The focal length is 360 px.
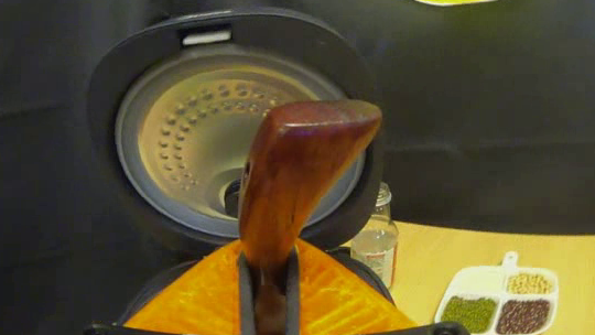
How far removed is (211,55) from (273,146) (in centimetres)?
13.2

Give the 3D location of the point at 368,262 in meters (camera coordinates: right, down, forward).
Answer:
(0.092, 0.144, 0.438)

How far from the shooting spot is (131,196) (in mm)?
276

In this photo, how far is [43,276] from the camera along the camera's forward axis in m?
0.629

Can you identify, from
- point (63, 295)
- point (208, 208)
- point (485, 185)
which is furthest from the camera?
point (63, 295)

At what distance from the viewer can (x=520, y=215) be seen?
58.2 cm

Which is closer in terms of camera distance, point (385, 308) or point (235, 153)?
point (385, 308)

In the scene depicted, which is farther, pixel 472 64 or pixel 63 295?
pixel 63 295

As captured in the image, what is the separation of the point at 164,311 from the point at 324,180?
66 millimetres

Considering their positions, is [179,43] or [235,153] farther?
[235,153]

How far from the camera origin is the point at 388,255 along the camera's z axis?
0.427 metres

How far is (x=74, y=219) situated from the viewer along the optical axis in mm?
680

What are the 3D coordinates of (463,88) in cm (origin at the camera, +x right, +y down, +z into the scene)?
(29.4, -14.1, 55.4)

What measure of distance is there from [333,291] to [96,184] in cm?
76.0

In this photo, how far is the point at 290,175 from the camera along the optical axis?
95 millimetres

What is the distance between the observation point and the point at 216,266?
4.84 inches

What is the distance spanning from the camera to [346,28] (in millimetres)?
603

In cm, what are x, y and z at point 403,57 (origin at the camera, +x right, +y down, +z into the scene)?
(19.4, -21.3, 58.0)

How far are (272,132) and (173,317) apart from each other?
6.8 cm

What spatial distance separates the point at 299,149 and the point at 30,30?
2.573 ft

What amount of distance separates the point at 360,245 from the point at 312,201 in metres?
0.362

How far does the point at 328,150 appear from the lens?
9.2 cm

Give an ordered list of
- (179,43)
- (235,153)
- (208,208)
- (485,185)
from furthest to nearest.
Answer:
1. (485,185)
2. (208,208)
3. (235,153)
4. (179,43)
